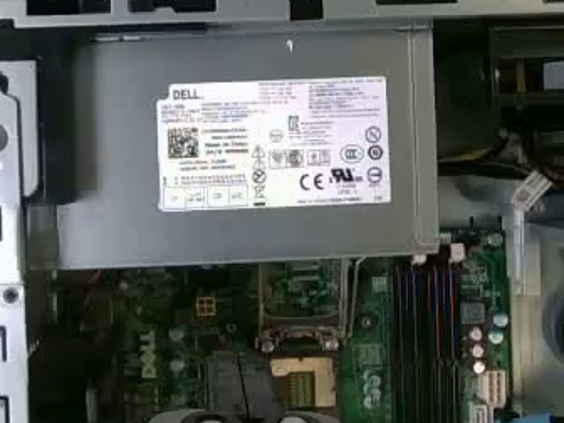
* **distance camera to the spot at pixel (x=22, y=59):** 0.197 m
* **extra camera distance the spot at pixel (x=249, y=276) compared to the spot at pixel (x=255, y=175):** 0.143 m
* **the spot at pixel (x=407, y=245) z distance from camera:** 0.233 m
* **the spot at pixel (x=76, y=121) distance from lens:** 0.213 m
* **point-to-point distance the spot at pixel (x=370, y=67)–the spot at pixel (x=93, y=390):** 0.145 m
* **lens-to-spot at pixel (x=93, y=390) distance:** 0.225 m
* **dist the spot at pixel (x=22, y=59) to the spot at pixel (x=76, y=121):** 0.027 m
